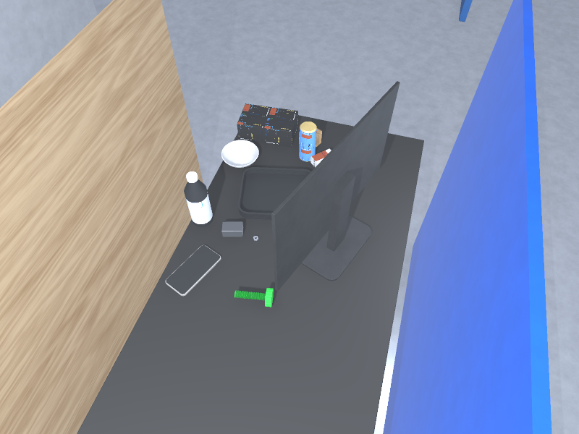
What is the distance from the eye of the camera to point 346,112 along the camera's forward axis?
2597 millimetres

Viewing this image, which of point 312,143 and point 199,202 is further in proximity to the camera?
point 312,143

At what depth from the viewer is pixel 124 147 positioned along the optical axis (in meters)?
1.427

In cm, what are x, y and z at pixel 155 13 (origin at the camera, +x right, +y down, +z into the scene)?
(-42.4, -64.6, 142.5)

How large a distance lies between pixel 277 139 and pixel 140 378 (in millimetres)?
846

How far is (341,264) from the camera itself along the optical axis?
1.242 meters

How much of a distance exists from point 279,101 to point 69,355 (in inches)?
70.49

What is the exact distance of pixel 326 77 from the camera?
110.07 inches

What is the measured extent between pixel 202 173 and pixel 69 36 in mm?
882

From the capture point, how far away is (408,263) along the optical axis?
1992mm

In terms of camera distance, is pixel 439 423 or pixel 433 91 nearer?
pixel 439 423

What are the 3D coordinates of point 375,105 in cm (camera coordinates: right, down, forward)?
(20.1, -25.8, 104.3)

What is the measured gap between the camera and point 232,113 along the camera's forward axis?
259.1 cm

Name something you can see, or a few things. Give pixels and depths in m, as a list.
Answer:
- bottle [197,200]: 1.231 m
- can [307,140]: 1.409 m
- bolt [257,296]: 1.160 m
- box [268,124]: 1.493 m

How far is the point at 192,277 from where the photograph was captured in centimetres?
121.9

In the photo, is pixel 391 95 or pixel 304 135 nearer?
pixel 391 95

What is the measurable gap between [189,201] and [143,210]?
1.587 feet

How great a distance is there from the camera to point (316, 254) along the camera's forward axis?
1260mm
